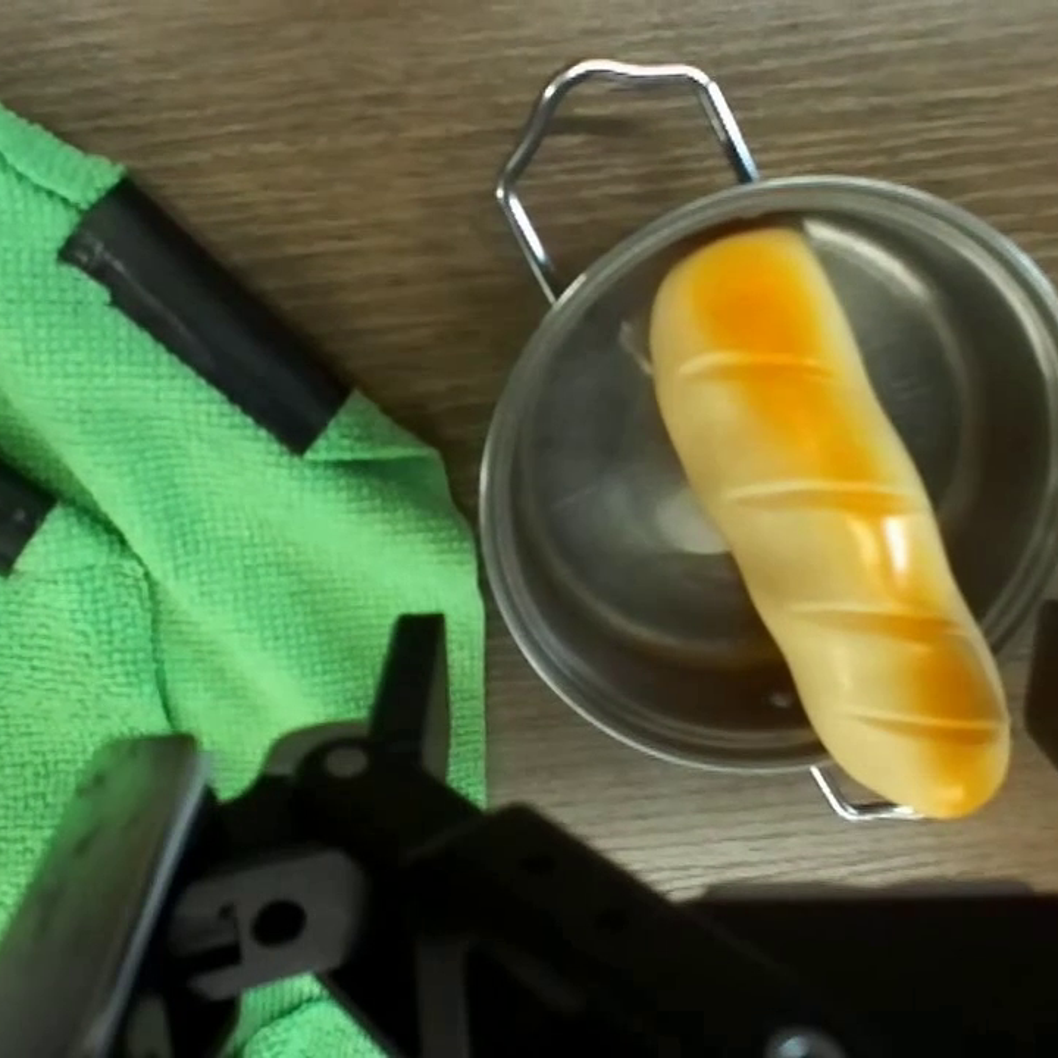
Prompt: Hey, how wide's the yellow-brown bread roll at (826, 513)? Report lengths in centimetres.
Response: approximately 3.1 centimetres

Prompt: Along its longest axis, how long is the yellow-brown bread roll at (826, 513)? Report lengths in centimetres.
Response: approximately 9.8 centimetres

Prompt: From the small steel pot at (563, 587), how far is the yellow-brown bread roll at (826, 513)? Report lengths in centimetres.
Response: approximately 5.5 centimetres

